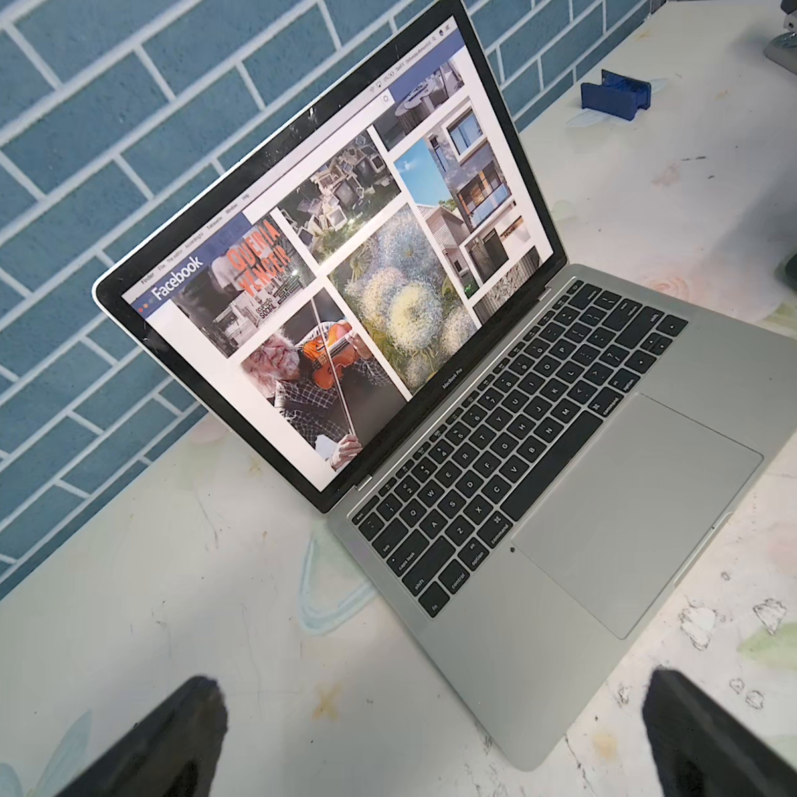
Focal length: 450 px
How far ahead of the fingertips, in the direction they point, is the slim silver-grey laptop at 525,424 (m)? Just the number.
0.241
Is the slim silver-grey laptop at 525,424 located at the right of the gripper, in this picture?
Yes.
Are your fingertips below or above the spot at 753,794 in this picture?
Above.
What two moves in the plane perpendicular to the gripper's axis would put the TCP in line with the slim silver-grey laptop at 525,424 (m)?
0.069 to the right, then 0.065 down
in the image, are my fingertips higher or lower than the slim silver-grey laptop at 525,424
Lower.
